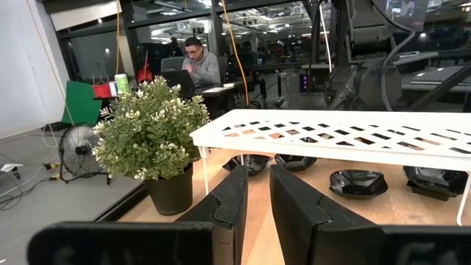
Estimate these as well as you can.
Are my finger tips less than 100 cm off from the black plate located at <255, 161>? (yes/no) yes
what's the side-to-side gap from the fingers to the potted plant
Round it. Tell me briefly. About 13 cm left.
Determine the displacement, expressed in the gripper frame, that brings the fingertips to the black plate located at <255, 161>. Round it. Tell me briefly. Move 3 cm right, 17 cm down and 37 cm forward.
